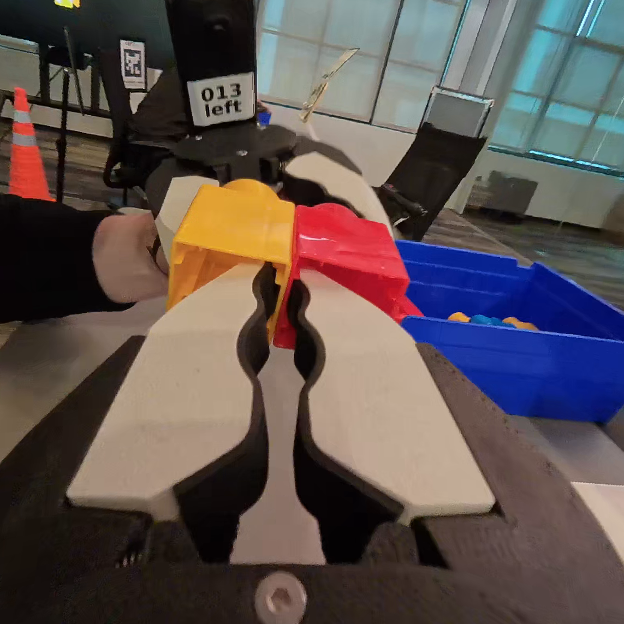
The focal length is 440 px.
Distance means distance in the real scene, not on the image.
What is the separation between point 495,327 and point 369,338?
316 mm

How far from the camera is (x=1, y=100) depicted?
333.5 centimetres

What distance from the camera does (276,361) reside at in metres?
0.440

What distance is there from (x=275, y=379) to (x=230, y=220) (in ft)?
0.998

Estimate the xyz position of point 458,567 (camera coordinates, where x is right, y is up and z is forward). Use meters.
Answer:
(0.019, -0.033, 0.060)

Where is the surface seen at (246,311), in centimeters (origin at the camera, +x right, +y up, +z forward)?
(-1.6, 0.0, 10.3)

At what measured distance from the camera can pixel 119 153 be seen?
220.9 centimetres

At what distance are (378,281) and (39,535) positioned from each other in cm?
9.0

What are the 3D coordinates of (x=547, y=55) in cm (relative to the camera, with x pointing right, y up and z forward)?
(258.6, 284.9, 495.4)

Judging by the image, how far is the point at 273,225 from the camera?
0.409 ft

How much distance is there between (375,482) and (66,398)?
0.057 meters

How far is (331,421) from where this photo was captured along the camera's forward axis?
0.079 meters

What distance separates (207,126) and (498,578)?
0.268 meters

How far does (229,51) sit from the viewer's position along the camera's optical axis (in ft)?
0.751

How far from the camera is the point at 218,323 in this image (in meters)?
0.099

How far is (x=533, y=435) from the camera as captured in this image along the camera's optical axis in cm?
43.7

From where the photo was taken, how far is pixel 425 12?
15.528 ft
